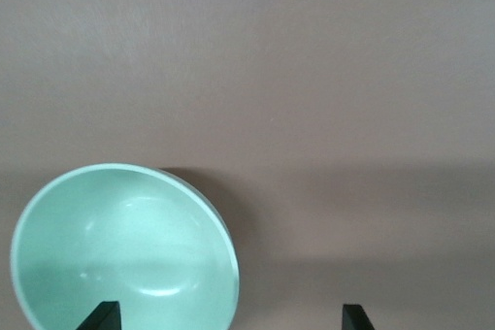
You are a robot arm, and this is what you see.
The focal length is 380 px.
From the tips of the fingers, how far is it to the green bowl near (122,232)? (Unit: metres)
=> about 0.134 m
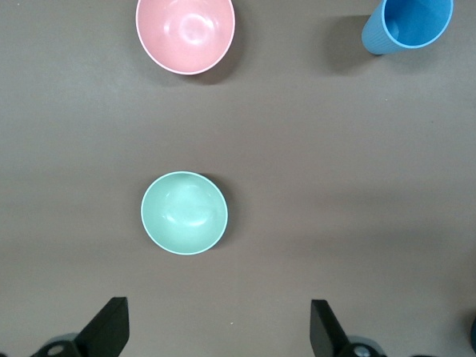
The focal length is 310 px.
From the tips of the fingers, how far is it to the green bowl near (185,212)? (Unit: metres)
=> about 0.380 m
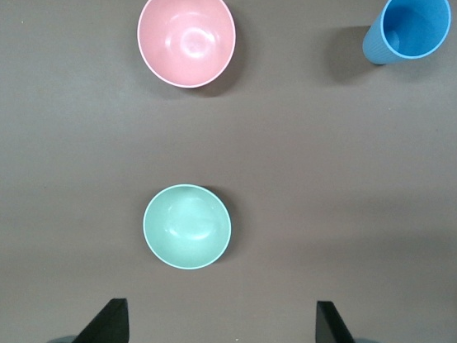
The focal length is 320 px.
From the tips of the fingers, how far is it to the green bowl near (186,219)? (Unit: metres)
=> about 0.384 m
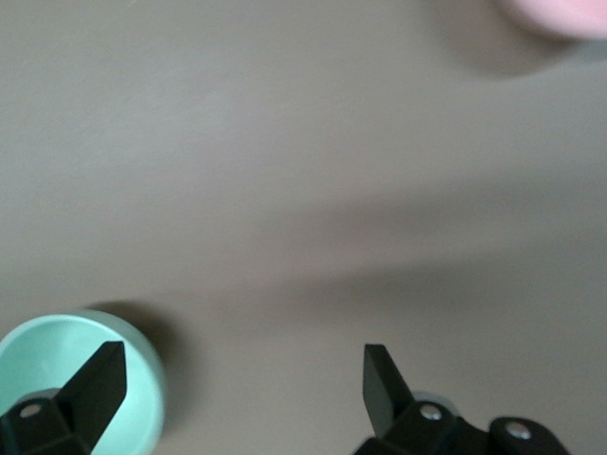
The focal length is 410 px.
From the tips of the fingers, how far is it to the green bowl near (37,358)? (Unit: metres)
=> about 0.259 m
